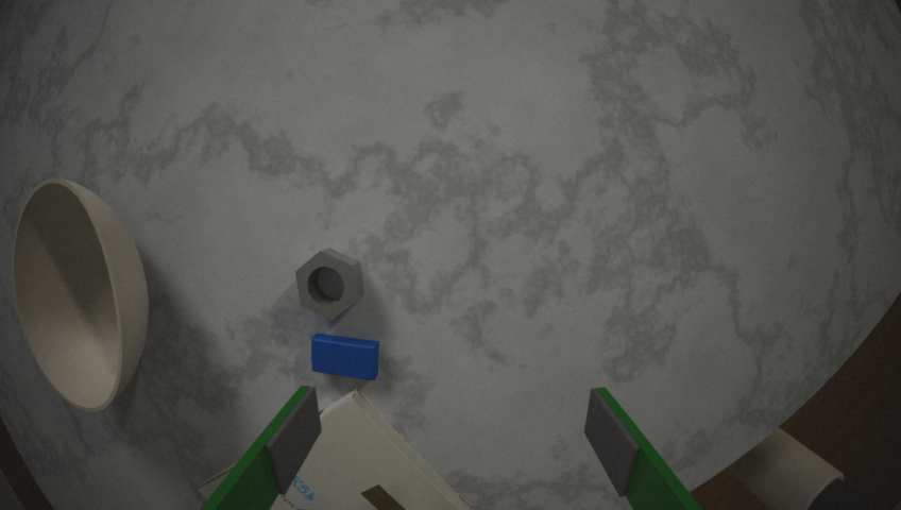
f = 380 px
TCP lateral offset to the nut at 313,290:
Left by 75 mm.
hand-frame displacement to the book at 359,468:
Left by 57 mm, down by 77 mm, forward by 58 mm.
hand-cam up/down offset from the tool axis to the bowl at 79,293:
Up by 22 mm.
